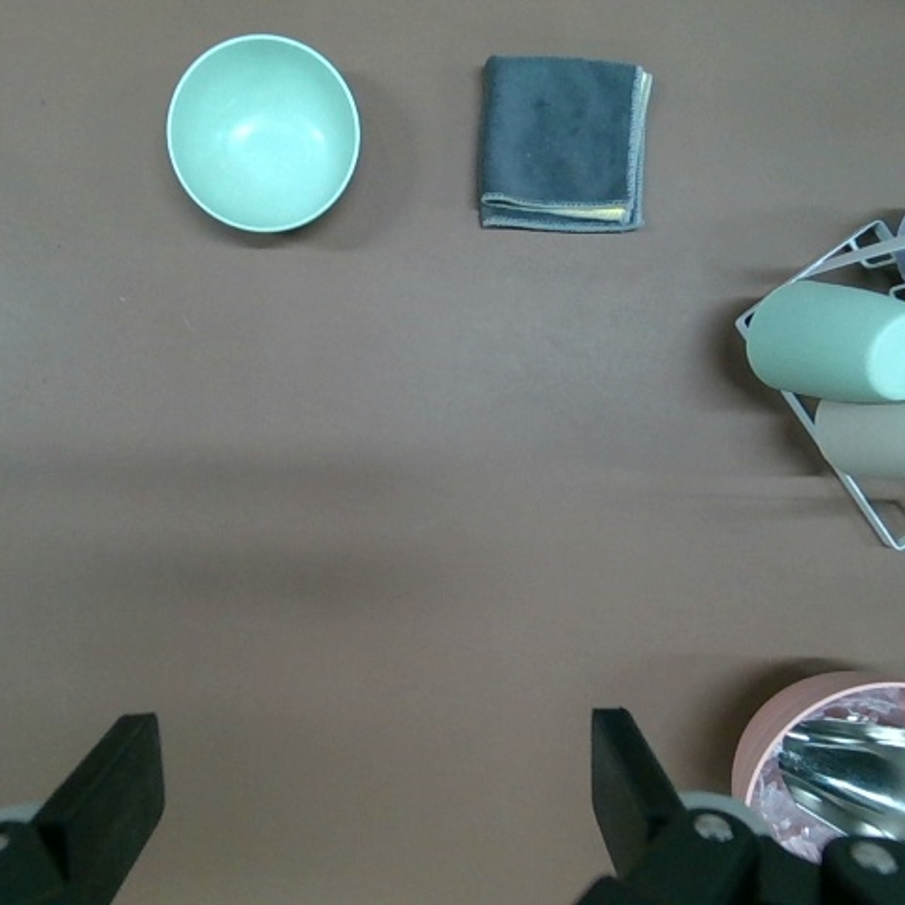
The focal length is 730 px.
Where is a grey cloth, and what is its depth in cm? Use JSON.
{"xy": [562, 140], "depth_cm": 54.1}
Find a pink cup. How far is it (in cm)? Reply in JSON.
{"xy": [760, 743], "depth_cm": 52.3}
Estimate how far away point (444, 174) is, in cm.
55.8
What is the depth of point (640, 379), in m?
0.570
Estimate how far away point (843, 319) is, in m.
0.433
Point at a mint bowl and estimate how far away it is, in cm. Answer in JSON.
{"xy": [261, 132], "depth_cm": 54.4}
